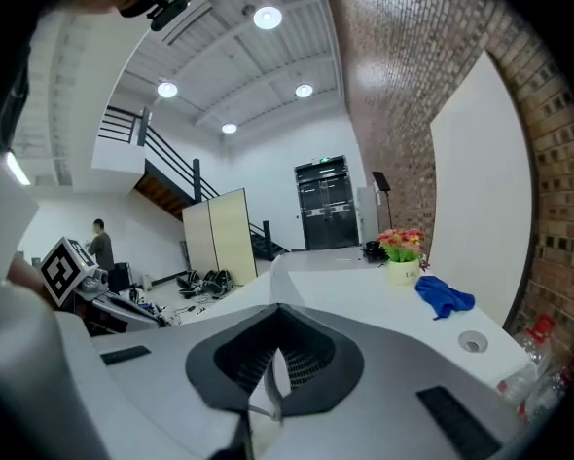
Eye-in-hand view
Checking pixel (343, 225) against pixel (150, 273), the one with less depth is pixel (150, 273).
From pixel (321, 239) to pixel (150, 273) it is 5.53 metres.
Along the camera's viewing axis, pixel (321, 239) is 5.37 metres out.
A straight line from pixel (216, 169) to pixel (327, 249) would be 5.40 metres long.
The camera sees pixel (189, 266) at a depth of 4.07 metres.
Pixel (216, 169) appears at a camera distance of 5.34 metres.
